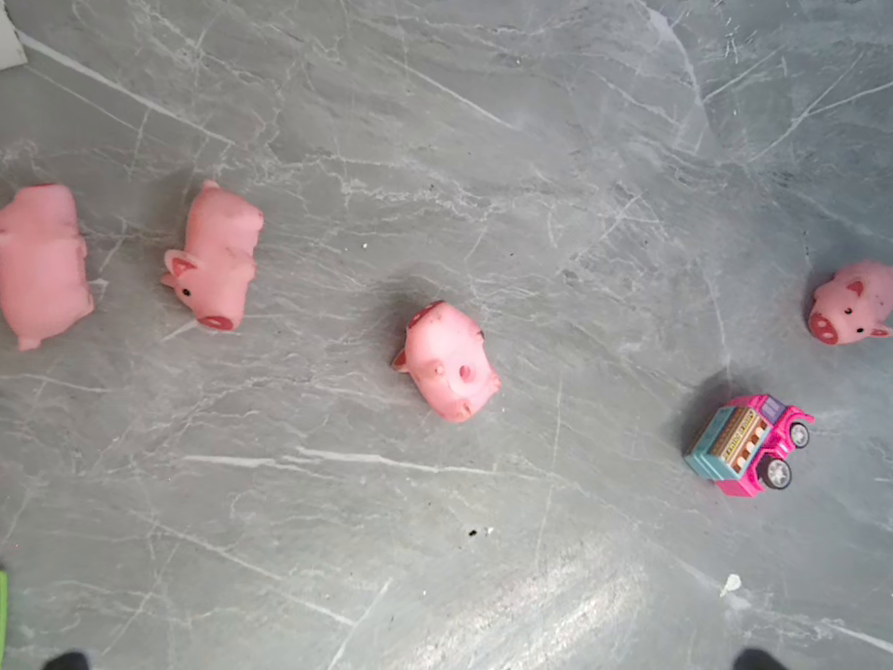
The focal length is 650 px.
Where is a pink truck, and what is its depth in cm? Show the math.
Pixel: (750, 444)
Opposite edges: (726, 492), (772, 398)
Span in pixels = √((772 − 726)² + (492 − 398)²) = 105 px
Actual span ≈ 4.5 cm
Depth = focal length × actual span ÷ span in pixels = 650 × 4.5 ÷ 105 = 27.9 cm
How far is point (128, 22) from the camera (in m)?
0.251
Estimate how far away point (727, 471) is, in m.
0.286
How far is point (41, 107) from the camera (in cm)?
23.8
